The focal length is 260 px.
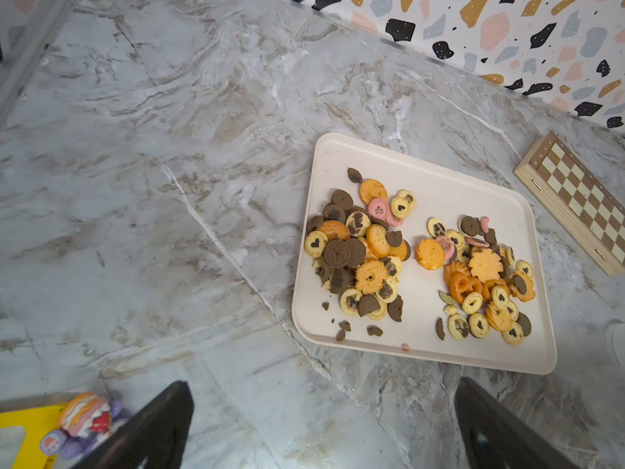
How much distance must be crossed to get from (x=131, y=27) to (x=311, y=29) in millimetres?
258

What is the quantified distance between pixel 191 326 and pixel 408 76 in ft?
1.654

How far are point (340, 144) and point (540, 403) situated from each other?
42.8 centimetres

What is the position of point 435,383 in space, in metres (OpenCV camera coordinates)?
(0.149, 0.170, 0.305)

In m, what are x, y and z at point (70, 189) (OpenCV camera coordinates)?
(-0.248, -0.043, 0.282)

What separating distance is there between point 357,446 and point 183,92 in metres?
0.441

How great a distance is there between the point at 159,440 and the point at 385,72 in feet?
1.733

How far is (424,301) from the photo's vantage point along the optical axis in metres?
0.335

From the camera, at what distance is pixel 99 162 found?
0.978ft

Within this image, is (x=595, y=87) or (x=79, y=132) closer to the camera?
(x=79, y=132)

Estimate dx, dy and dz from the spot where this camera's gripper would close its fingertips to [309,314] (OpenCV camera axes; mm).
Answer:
(-7, 31, 200)

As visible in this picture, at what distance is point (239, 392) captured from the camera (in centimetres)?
25.7

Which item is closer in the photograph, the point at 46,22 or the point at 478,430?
the point at 478,430

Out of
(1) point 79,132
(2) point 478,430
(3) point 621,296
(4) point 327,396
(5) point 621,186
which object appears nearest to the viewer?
(2) point 478,430

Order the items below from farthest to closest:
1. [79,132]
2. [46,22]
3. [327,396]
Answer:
[46,22] > [79,132] > [327,396]

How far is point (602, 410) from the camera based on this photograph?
0.348m

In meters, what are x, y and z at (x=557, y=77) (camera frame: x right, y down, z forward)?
(0.526, -0.314, 0.551)

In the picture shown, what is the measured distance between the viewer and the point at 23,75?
0.312 m

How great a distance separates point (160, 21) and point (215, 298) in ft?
1.196

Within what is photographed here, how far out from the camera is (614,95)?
0.563 metres

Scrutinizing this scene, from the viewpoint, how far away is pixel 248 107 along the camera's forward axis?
367 millimetres

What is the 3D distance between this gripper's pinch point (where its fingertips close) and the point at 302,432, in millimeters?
211

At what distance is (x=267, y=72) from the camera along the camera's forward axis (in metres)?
0.396

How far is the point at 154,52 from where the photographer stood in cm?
36.0

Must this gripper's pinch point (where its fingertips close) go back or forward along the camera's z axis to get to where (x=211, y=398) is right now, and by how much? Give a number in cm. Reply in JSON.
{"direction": "forward", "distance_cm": 15.7}

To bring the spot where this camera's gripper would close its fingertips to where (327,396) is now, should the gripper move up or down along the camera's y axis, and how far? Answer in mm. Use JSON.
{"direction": "down", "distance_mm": 108}

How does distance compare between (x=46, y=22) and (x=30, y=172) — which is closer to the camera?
(x=30, y=172)
